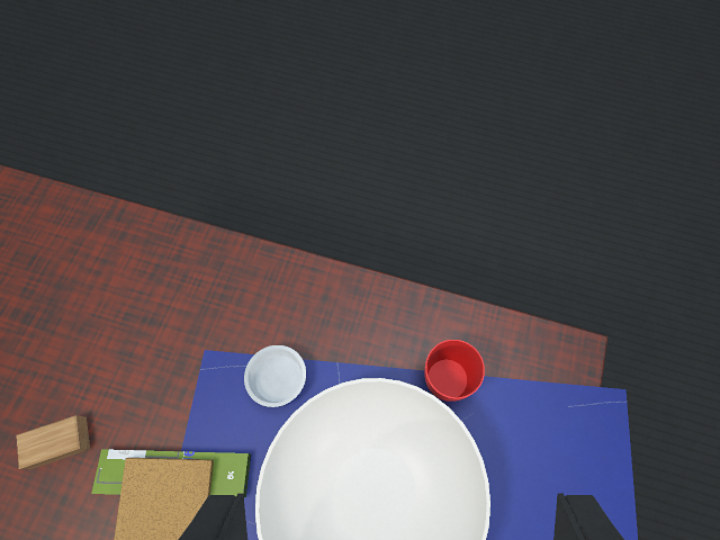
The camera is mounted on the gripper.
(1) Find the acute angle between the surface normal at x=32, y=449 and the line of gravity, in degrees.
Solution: 0
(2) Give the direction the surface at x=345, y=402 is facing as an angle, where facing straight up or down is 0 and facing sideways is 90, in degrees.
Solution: 59
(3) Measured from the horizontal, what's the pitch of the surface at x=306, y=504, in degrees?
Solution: 36
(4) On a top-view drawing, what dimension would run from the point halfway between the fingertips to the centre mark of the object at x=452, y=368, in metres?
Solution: 0.114
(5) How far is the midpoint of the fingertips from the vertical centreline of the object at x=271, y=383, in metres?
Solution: 0.147
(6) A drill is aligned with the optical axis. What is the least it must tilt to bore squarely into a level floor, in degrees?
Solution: 22
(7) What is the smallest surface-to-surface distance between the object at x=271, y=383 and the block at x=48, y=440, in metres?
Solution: 0.160
